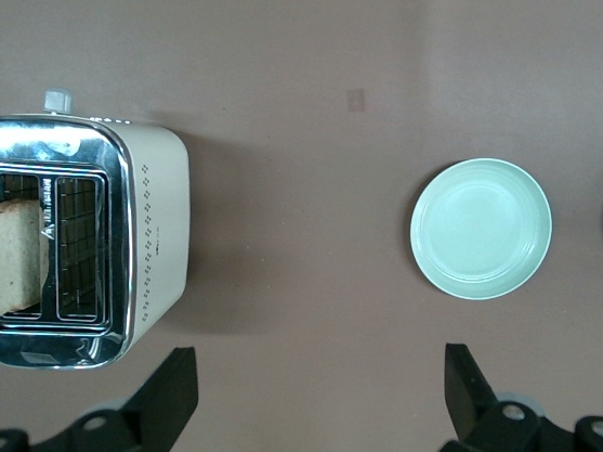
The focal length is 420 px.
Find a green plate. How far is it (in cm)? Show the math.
Position in the image: (482, 216)
Edge pixels: (472, 298), (490, 158)
Apparent size = √((490 - 472)² + (298 - 158)²) = 141 px
True size ≈ 19.8 cm
Depth = focal length · true size / apparent size = 420 · 19.8 / 141 = 59.0 cm
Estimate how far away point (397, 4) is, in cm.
55.6
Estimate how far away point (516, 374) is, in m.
0.631
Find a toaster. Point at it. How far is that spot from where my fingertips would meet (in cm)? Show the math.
Where the fingertips would meet: at (323, 355), depth ≈ 16.4 cm
Toaster: at (97, 259), depth ≈ 39.8 cm
Ahead = object depth - fingertip depth = 39.8 - 16.4 = 23.4 cm
Right of the fingertips ≈ -23.0 cm
Down from the fingertips ≈ -0.2 cm
Distance = √(ahead² + right² + down²) = √(23.4² + (-23.0)² + (-0.2)²) = 32.8 cm
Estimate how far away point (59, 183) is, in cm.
38.8
